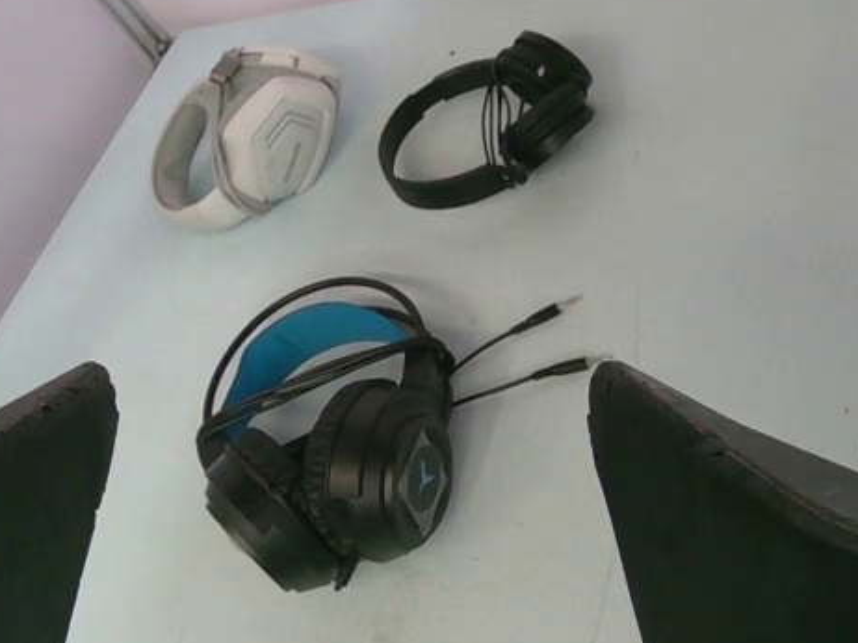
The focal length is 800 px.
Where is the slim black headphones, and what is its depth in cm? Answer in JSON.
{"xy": [533, 69], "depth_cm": 57.4}
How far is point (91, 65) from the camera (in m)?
1.01
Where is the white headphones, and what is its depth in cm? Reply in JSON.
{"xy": [260, 106], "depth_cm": 65.6}
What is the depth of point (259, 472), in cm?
44.1
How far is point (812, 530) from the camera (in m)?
0.08
